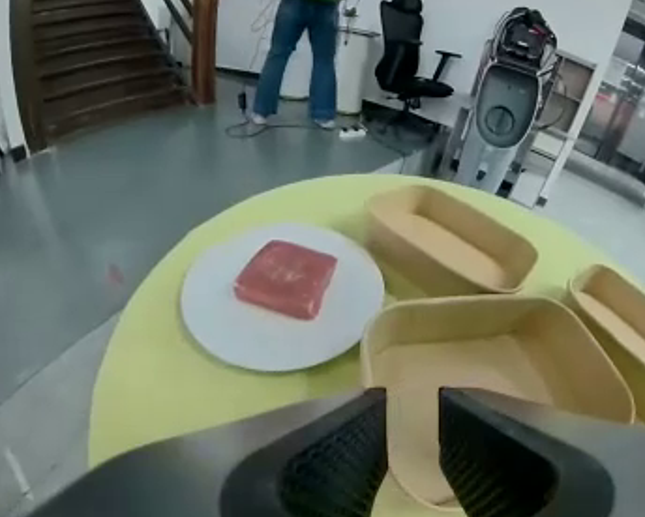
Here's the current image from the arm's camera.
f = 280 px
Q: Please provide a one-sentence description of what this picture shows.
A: The picture shows a gripper above a round yellow-green table that holds a white plate with a flat reddish item and several tan containers, with a staircase, a standing person and an office chair in the background.
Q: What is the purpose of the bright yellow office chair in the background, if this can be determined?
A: The office chair in the background is black rather than yellow, and it would ordinarily be used for sitting.
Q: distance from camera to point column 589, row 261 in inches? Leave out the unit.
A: 11.2
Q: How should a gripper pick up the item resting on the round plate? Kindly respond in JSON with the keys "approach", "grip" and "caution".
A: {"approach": "Open the jaws and descend from above, centred over the item", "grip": "Close gently on two opposite sides", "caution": "Use light force in case the item is soft, and avoid pressing against the plate"}
